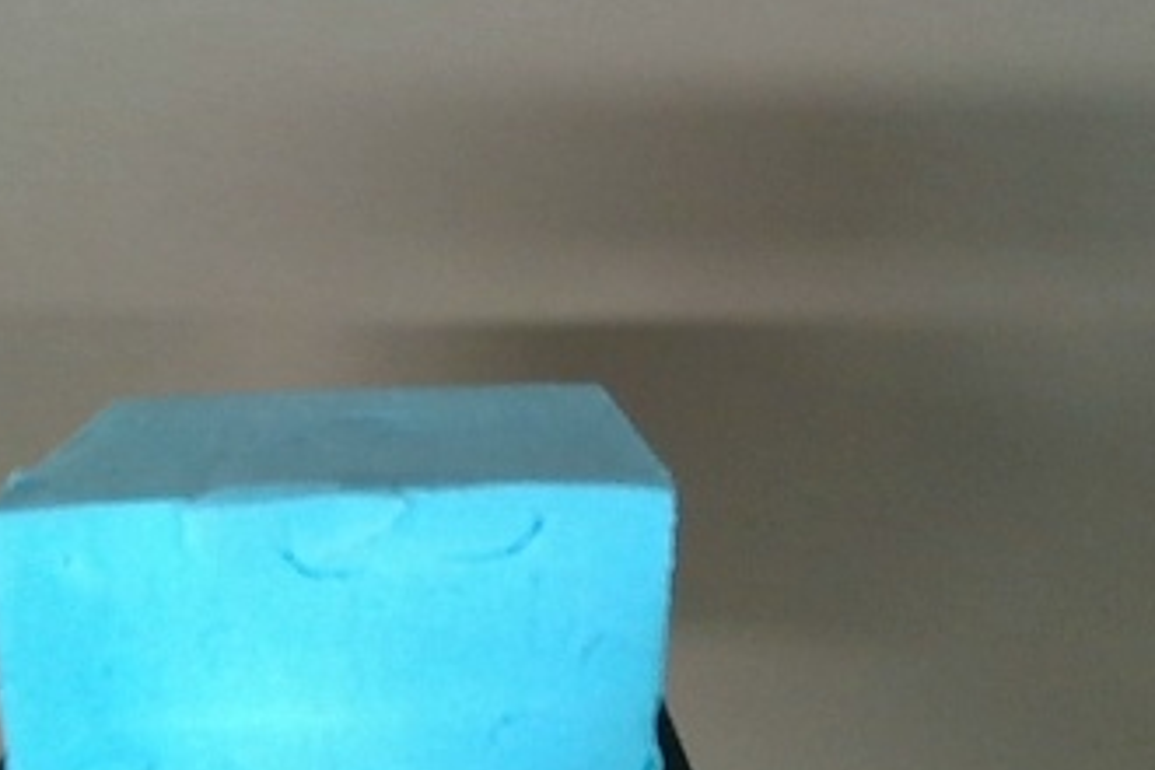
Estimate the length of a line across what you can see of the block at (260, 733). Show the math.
Physical size: about 5.8 cm
Edge pixels: (5, 733), (652, 733)
Size in pixels = 652 - 5 = 647 px
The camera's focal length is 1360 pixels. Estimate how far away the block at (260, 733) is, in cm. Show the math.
Distance = focal length * physical size / size in pixels = 1360 * 5.8 / 647 = 12.2 cm
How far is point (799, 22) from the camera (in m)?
0.254
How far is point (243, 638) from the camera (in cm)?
11.8
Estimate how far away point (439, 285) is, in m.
0.275
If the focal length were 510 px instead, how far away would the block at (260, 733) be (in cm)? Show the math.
Distance = focal length * physical size / size in pixels = 510 * 5.8 / 647 = 4.6 cm
